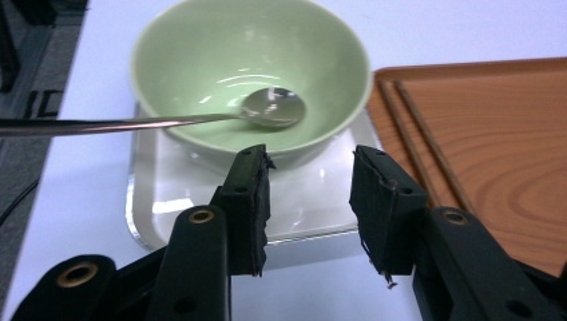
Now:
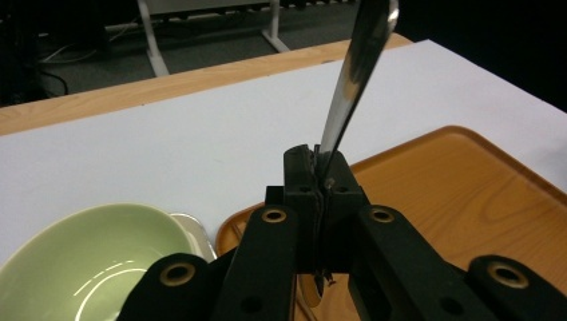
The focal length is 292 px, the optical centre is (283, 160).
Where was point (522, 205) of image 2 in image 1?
out of view
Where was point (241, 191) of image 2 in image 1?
[389, 53]
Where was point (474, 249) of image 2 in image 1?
out of view
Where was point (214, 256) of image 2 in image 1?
[359, 100]
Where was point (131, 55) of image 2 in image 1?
out of view
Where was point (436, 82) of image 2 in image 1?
out of view
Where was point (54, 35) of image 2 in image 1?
out of view
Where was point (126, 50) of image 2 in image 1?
out of view
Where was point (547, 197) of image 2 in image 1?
out of view
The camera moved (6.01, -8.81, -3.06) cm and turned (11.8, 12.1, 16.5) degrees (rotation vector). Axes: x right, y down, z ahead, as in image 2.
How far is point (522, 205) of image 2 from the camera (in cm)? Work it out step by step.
Same point in image 1: out of view, so can't triangulate
Depth ≈ 33.1 cm
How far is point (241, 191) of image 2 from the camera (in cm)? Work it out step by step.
Same point in image 1: (389, 53)
Lens distortion: small
Corrected for the turn = (389, 53) rotated by (-11.8, -12.1, -16.5) degrees = (297, 105)
Parallax in y = 105 - 191 = -86 px
Pixels from centre = 105 - 160 = -55 px
Depth = (focal length × move down - pixels from centre × move ahead) / parallax = (292 × (-8.81) - (-55) × (-3.06)) / (-86) = (-2572.52 - 168.3) / (-86) = -2740.82 / (-86) = 31.9 cm
